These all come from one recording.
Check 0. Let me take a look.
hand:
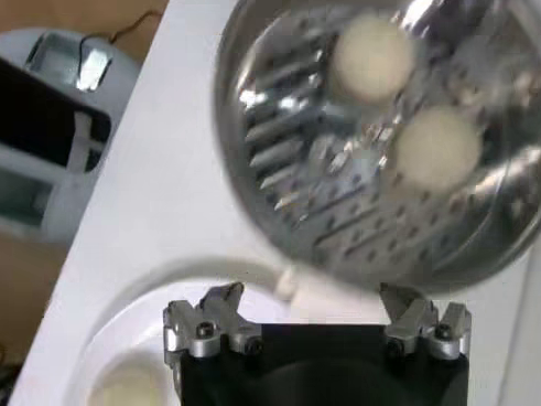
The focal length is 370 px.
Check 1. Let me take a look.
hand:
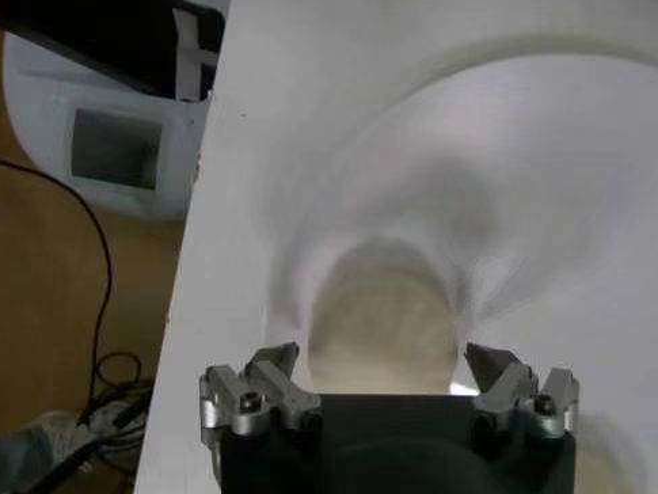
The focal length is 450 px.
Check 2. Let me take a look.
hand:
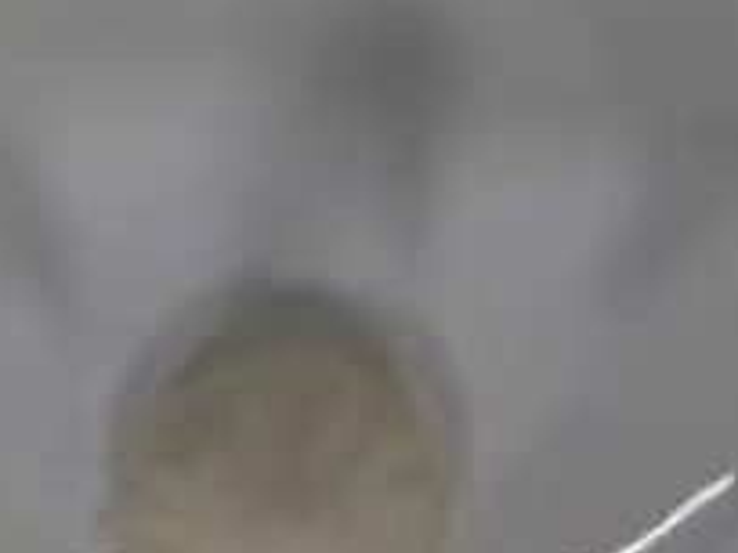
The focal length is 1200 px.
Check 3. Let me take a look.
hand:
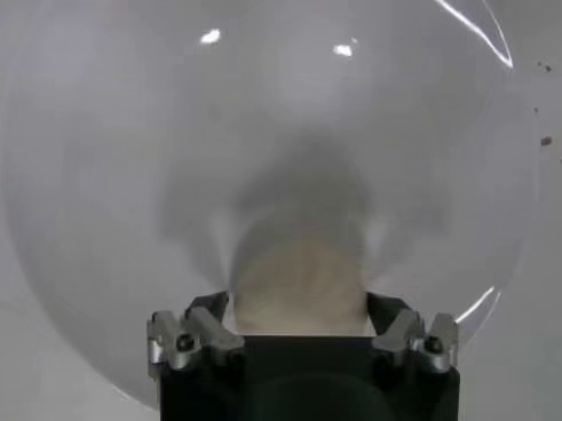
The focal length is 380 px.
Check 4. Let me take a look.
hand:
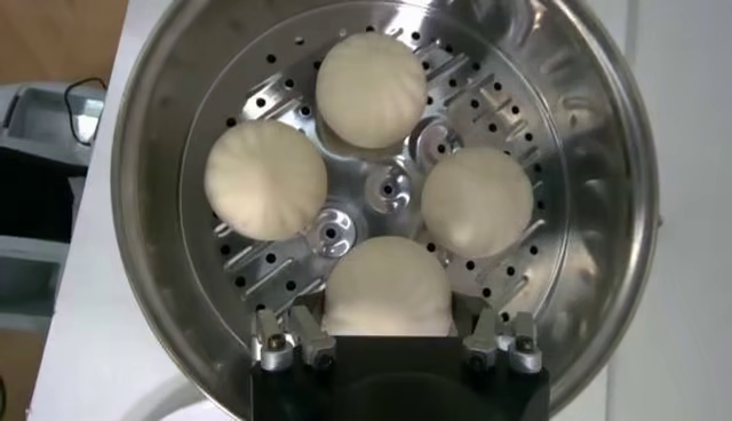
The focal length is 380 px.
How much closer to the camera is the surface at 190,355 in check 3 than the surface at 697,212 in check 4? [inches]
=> 12.7 in
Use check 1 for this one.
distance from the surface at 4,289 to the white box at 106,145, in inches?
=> roughly 21.5 in
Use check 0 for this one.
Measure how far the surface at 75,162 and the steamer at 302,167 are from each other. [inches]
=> roughly 32.8 in
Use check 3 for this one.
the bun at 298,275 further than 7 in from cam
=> yep
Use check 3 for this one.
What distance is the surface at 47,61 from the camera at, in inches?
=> roughly 8.4 in
